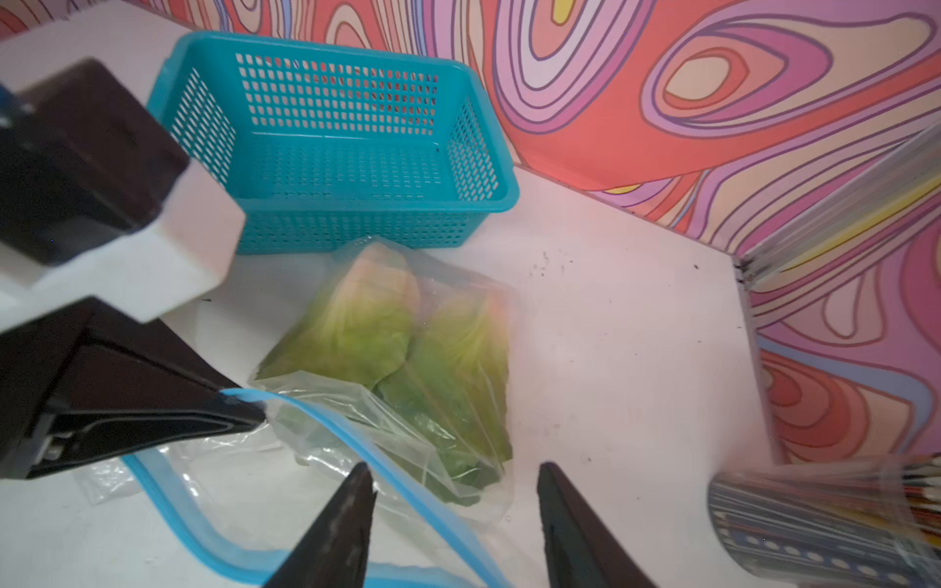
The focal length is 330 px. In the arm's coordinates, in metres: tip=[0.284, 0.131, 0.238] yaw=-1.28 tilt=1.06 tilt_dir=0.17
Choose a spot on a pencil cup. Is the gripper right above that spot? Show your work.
Pencil cup: pixel (814, 529)
Going straight down, the gripper lands at: (400, 512)
Gap right in the image ≈ 0.315 m
Gap up in the image ≈ -0.009 m
Image right, in the arm's axes = (cos(yaw), sin(yaw)) = (cos(-1.28), sin(-1.28)) = (0.287, -0.958)
Image up, in the arm's axes = (-sin(yaw), cos(yaw)) = (0.958, 0.287)
Move = gap right × image right + gap up × image up = 0.315 × (0.287, -0.958) + (-0.009) × (0.958, 0.287) = (0.082, -0.304) m
Target = tip + move = (0.284, 0.131) + (0.082, -0.304) = (0.366, -0.173) m
Distance to move = √(0.082² + (-0.304)²) = 0.315 m
Lined up (within 0.02 m)? 0.315 ≥ 0.02, so no
